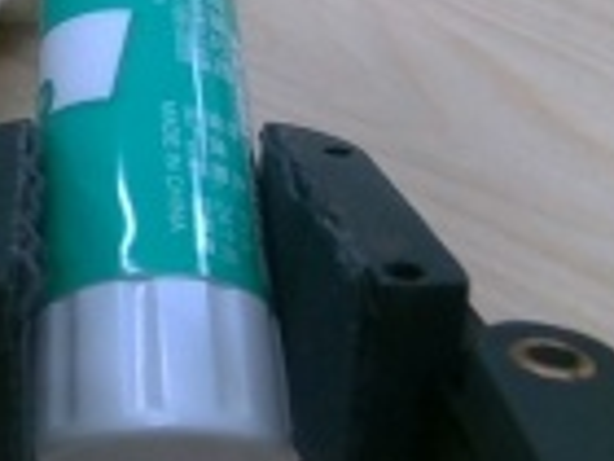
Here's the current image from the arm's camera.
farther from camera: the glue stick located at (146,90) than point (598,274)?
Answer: no
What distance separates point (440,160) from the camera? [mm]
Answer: roughly 203 millimetres
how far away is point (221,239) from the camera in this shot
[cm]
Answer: roughly 9 centimetres
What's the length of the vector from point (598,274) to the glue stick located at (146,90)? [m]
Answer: roughly 0.12 metres
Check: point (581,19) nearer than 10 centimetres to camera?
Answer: no
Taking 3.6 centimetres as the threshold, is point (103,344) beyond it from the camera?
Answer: yes
